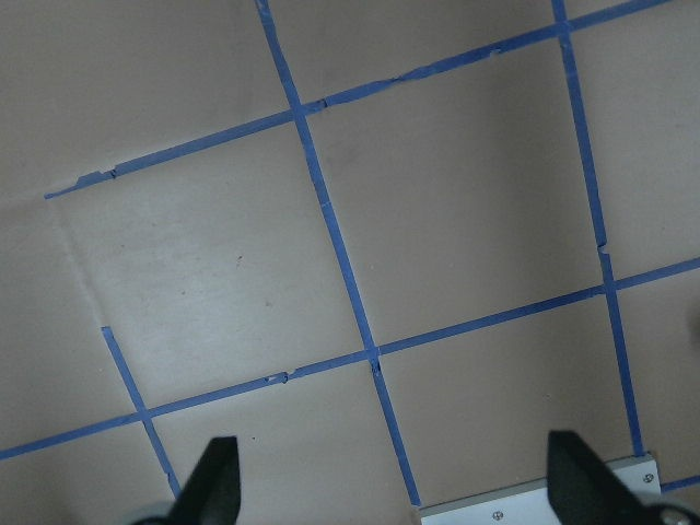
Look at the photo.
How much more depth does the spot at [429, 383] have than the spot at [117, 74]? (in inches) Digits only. 2.8
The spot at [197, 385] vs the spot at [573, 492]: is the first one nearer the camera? No.
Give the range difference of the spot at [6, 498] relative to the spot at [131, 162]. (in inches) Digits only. 3.6
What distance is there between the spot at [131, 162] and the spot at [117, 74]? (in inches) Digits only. 3.0
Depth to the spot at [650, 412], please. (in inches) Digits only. 20.6
